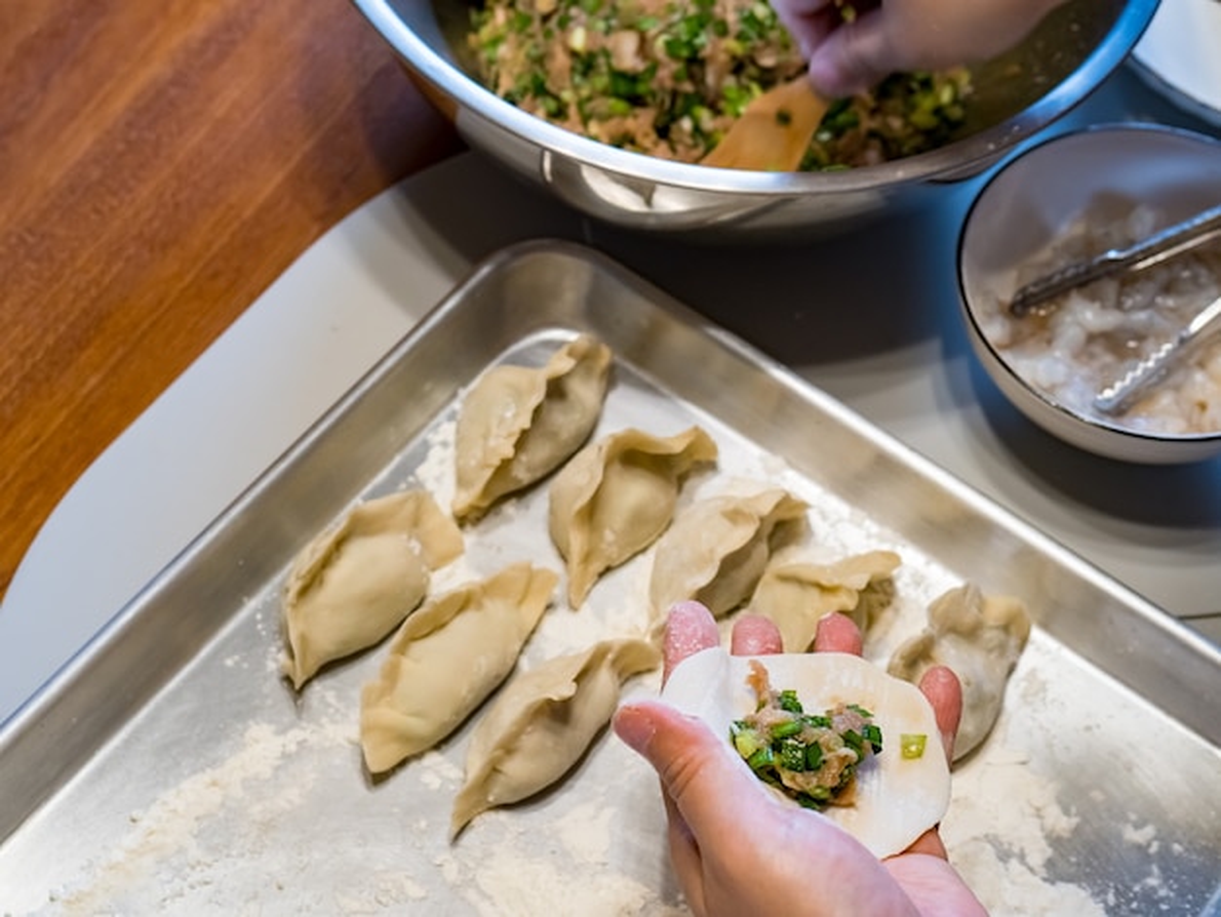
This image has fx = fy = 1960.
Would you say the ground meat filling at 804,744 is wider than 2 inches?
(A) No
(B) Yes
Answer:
A
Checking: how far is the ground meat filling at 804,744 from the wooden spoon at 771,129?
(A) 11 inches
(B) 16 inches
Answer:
A
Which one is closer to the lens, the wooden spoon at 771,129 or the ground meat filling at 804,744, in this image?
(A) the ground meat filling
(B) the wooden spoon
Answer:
A
